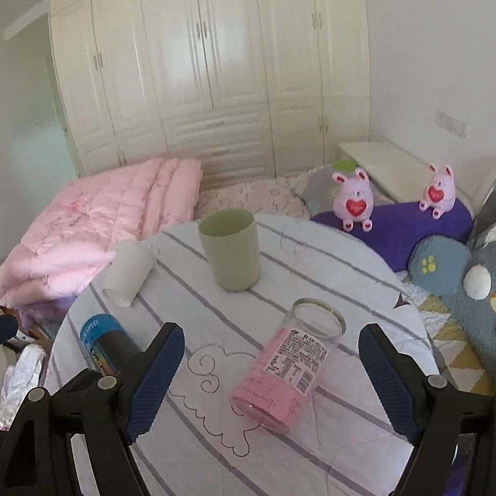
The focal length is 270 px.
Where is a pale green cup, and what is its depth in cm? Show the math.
Pixel: (234, 271)
Opposite edges: (224, 209), (239, 291)
Apparent span = sqrt((239 - 224)^2 + (291 - 209)^2) = 83 px
Actual span: about 11.4 cm
Depth = focal length * actual span / apparent span = 270 * 11.4 / 83 = 37.1 cm
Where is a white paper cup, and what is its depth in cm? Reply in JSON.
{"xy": [133, 261], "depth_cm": 37.3}
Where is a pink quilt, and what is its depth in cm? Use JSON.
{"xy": [67, 246], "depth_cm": 79.2}
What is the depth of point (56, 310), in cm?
89.1
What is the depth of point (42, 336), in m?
0.966
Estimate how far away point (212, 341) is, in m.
0.316
